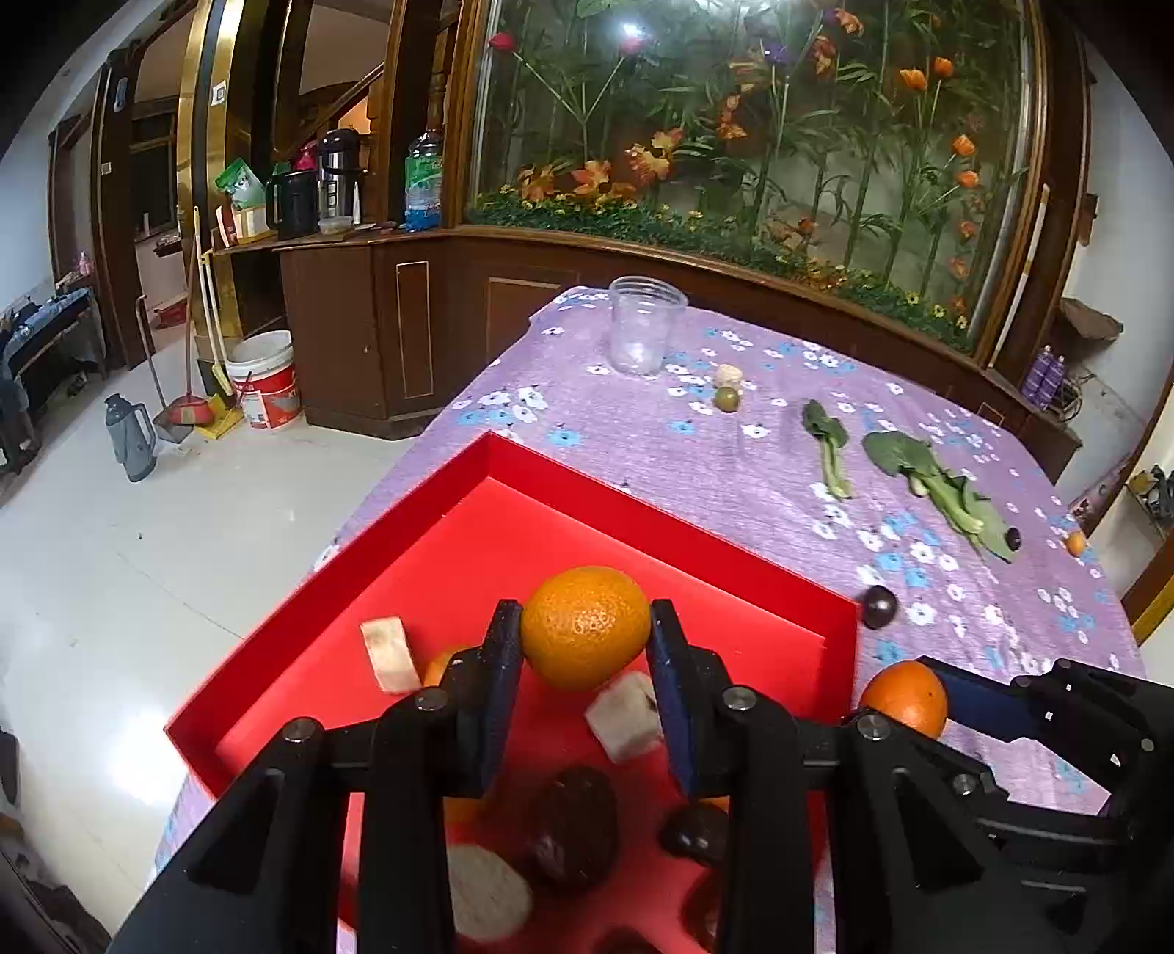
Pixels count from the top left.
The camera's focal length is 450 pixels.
the red tray depth from viewpoint	256 millimeters
the orange at column 585, row 624 - width	34 millimeters
the orange at column 585, row 624 observed depth	103 millimeters
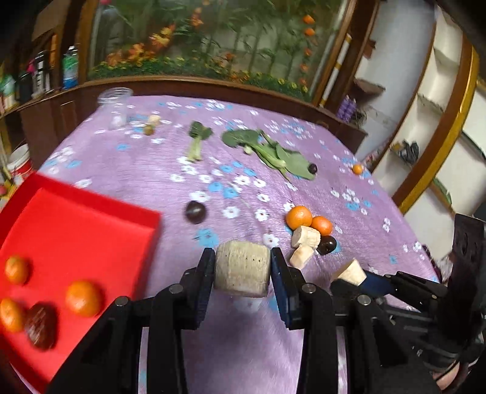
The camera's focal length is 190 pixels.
the small orange at column 299, row 215 depth from viewpoint	234 millimeters
the dark fruit at column 194, row 209 - width	25 millimeters
the purple flowered cloth observed depth	130 millimeters
